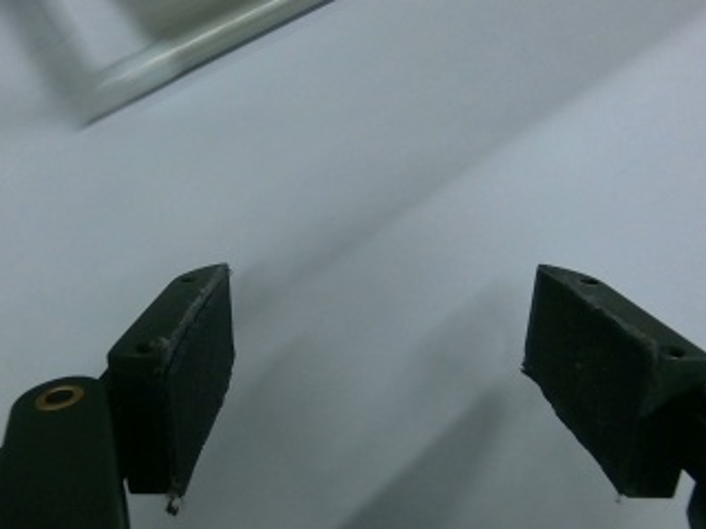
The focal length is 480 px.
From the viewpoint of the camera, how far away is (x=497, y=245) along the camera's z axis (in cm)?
13.4

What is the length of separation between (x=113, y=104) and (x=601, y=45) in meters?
0.17

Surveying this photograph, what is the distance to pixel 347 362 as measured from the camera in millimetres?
119

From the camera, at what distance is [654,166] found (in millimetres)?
147

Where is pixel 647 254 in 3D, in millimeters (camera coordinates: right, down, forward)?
(81, -3, 133)

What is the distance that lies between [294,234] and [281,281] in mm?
15

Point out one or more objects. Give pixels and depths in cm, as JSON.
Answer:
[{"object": "rack leg", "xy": [193, 51], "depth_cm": 16.1}]

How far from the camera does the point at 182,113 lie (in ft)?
0.51

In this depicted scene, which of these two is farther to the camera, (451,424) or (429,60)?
(429,60)

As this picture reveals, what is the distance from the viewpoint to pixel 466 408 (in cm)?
11.5

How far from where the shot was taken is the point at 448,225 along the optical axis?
0.14 metres

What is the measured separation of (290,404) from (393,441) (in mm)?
26

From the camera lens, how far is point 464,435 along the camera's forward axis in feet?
0.37

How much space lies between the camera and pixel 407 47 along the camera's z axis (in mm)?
169

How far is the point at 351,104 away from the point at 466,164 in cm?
4.3

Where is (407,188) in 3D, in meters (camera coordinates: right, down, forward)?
(0.016, -0.023, 0.142)

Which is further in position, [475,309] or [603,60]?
[603,60]

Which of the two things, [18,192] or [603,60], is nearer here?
[18,192]
